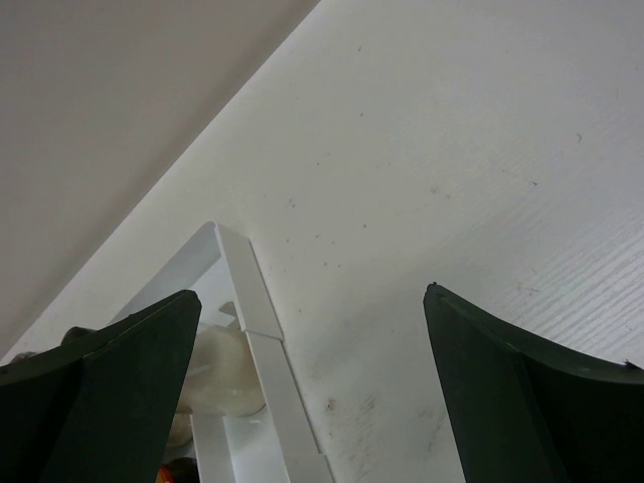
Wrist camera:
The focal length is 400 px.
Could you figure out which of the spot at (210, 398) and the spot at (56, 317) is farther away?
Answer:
The spot at (56, 317)
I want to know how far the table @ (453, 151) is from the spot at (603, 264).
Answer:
0.127 m
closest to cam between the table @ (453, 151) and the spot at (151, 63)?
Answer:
The table @ (453, 151)
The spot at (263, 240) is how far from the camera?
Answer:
0.386 m
